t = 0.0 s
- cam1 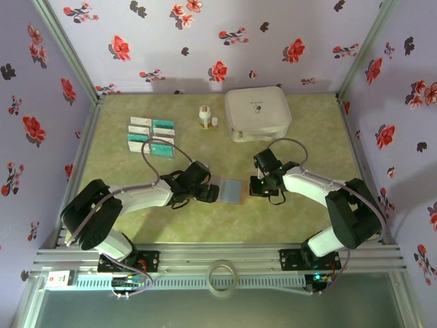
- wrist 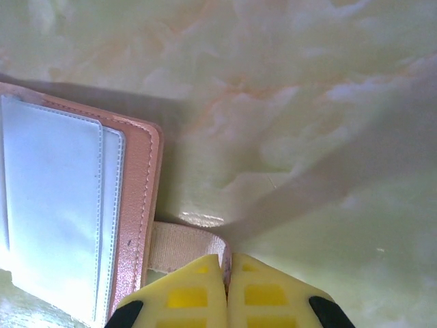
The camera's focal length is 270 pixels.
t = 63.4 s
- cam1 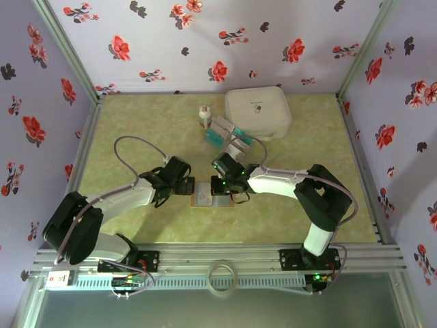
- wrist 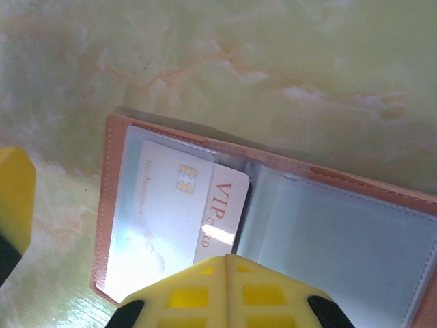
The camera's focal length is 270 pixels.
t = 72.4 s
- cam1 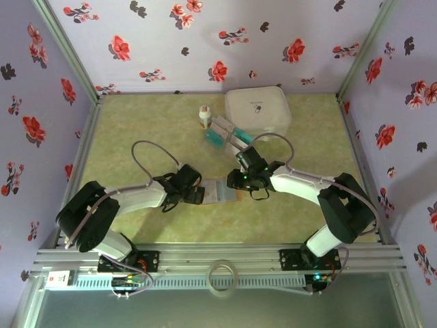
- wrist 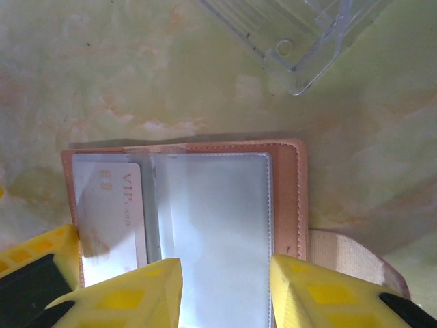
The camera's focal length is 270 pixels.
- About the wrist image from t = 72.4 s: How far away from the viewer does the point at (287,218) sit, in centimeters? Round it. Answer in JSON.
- {"estimate_cm": 12}
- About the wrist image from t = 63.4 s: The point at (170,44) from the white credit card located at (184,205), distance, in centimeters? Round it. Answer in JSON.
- {"estimate_cm": 8}
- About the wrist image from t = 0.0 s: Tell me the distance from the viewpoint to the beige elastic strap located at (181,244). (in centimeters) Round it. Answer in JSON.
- {"estimate_cm": 11}
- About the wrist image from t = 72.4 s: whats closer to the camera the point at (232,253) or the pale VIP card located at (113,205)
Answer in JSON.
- {"estimate": "point at (232,253)"}
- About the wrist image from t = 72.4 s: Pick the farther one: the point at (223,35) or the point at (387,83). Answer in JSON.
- {"estimate": "point at (223,35)"}
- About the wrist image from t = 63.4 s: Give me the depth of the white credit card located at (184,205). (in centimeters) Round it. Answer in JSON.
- {"estimate_cm": 12}
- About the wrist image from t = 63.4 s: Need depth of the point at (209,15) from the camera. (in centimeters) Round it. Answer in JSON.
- {"estimate_cm": 11}
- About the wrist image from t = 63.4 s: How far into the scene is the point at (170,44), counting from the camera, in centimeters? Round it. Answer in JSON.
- {"estimate_cm": 12}
